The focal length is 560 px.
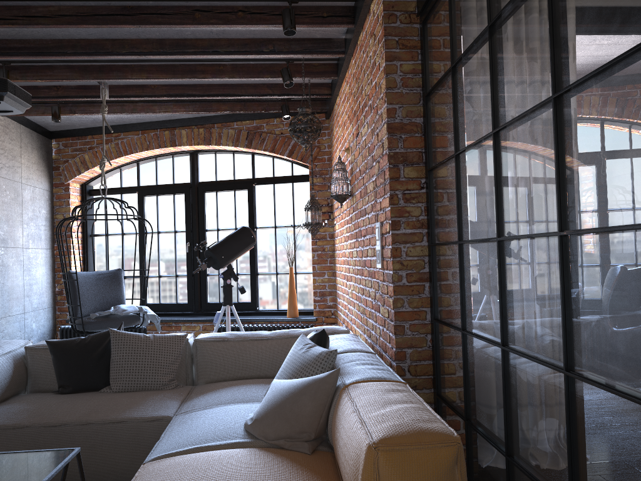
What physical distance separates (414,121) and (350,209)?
1.54 metres

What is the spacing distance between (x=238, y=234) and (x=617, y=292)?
4193 mm

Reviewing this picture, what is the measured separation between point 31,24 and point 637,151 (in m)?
3.45

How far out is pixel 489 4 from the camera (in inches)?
76.9

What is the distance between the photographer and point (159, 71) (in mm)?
4429

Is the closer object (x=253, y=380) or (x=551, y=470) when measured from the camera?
(x=551, y=470)

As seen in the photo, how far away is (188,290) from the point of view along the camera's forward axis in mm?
6409

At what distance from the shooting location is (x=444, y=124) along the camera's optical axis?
254 cm

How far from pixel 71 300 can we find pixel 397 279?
9.92 feet

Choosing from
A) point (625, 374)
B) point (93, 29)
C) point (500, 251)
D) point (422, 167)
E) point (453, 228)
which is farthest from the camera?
point (93, 29)

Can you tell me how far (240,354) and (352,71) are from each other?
2.13 m

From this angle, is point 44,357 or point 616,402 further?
point 44,357

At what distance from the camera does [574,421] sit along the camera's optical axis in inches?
58.4

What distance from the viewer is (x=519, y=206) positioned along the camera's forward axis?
1.78m

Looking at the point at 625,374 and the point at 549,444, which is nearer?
the point at 625,374

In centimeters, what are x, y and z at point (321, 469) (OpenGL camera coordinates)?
(0, -82, -201)

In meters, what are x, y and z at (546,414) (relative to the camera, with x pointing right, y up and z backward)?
(0.67, -0.50, -1.64)

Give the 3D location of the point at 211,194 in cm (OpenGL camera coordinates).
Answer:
(-866, 393, -4401)

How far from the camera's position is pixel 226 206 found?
44.1 m

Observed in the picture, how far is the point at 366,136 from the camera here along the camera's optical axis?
3.50 metres

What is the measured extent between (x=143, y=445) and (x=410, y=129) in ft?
6.87

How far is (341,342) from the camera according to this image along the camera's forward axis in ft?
10.6

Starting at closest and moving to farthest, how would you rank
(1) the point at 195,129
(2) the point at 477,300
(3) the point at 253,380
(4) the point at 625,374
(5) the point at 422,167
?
(4) the point at 625,374 < (2) the point at 477,300 < (5) the point at 422,167 < (3) the point at 253,380 < (1) the point at 195,129
